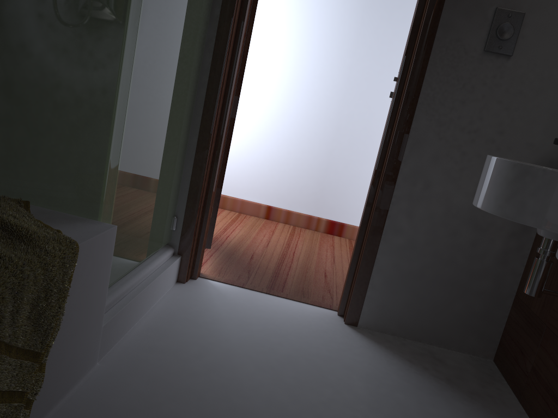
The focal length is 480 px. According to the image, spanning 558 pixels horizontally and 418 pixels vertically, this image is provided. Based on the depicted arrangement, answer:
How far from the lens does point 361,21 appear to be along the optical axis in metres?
3.41

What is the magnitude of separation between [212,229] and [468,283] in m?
1.19

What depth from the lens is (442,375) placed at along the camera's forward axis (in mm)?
1894

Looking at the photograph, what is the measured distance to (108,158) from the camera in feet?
4.50

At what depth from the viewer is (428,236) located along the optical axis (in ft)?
6.73

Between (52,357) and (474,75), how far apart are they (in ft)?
5.76

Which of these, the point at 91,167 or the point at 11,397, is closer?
the point at 11,397

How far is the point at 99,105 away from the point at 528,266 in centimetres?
175

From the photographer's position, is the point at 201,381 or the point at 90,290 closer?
the point at 90,290

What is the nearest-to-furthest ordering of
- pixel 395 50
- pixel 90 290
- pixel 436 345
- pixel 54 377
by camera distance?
pixel 54 377 < pixel 90 290 < pixel 436 345 < pixel 395 50

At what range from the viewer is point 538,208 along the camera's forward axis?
1.35m

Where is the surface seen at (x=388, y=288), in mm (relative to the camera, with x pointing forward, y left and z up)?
(2115, -481, -349)

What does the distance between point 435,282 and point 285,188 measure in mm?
1793

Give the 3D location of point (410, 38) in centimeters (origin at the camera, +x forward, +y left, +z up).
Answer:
(198, -54, 70)

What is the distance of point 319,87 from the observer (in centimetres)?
352

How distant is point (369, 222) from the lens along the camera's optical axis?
6.87ft

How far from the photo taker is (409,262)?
208 centimetres

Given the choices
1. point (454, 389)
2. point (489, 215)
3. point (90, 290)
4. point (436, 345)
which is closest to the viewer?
point (90, 290)

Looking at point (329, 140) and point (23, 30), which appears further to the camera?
point (329, 140)

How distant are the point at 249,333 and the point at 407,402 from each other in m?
0.63

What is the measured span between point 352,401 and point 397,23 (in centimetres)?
270

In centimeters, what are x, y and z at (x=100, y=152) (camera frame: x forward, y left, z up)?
(137, 51, 16)

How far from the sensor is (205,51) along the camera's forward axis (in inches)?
79.5
